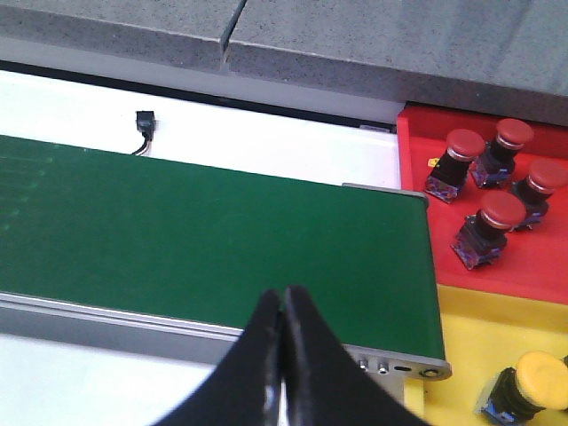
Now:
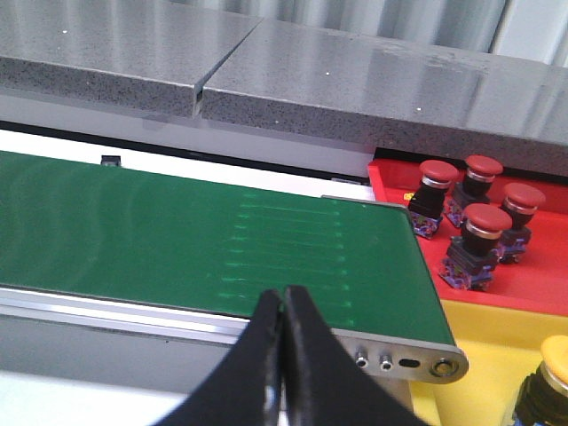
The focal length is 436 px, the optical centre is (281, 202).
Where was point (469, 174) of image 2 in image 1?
[498, 139]
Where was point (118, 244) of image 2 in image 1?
[160, 253]
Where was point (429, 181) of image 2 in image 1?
[454, 154]
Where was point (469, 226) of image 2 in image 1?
[483, 214]
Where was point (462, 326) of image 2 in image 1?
[461, 305]
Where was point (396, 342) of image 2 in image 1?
[392, 357]
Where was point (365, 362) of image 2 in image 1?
[365, 367]
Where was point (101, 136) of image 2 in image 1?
[132, 82]
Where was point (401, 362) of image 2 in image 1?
[396, 367]
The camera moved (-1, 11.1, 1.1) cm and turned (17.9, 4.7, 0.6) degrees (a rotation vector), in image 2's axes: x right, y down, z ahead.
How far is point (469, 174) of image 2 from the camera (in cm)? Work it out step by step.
Match in image 1: (498, 139)
Lens distortion: small
Corrected for the turn = (498, 139) rotated by (-17.9, -4.7, -0.6) degrees = (456, 274)
Disparity in y = 274 - 174 = 100 px
Pixels from centre = 274 - 202 = 72 px
Depth = (focal length · move down - pixels from centre · move ahead) / disparity = (436 · 11.1 - 72 · 1.1) / 100 = (4839.6 - 79.2) / 100 = 4760.4 / 100 = 47.6 cm
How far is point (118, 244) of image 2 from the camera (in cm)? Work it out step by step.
Match in image 1: (160, 253)
Lens distortion: small
Corrected for the turn = (160, 253) rotated by (-17.9, -4.7, -0.6) degrees = (108, 407)
Disparity in y = 407 - 244 = 163 px
Pixels from centre = 407 - 202 = 205 px
Depth = (focal length · move down - pixels from centre · move ahead) / disparity = (436 · 11.1 - 205 · 1.1) / 163 = (4839.6 - 225.5) / 163 = 4614.1 / 163 = 28.3 cm
